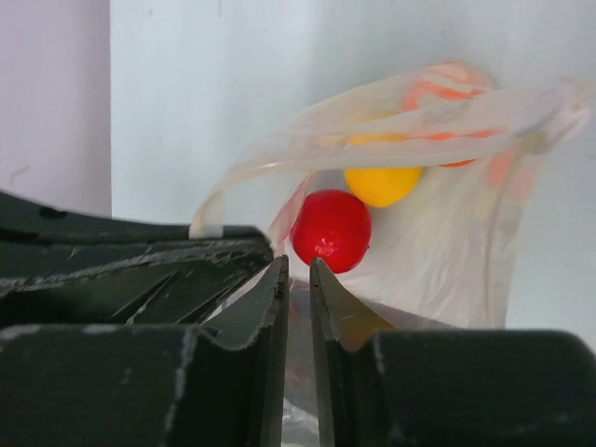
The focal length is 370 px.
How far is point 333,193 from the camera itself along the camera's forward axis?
30.9cm

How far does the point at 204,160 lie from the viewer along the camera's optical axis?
491 mm

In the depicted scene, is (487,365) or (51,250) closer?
(487,365)

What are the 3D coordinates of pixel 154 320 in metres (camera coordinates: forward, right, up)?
(0.152, -0.062, -0.040)

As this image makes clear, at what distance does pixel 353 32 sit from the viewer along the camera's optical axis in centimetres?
35.9

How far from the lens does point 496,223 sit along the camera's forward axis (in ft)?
1.018

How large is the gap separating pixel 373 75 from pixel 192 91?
26.1 centimetres

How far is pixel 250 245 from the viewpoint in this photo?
151 millimetres

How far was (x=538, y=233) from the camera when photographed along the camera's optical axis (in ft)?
0.965

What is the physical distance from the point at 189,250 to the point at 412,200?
25.5 cm

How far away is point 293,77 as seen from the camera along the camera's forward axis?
401 mm

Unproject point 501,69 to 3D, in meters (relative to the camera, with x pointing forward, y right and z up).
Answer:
(0.295, 0.163, 0.128)

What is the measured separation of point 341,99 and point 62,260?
0.308 metres

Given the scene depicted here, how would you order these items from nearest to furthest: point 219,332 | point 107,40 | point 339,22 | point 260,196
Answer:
point 219,332 < point 339,22 < point 260,196 < point 107,40

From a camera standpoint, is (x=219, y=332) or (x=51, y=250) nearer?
(x=219, y=332)

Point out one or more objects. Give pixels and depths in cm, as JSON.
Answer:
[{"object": "red ball", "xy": [331, 230], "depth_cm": 28.4}]

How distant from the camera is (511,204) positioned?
0.302 m

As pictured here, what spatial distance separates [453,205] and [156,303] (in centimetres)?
27.0
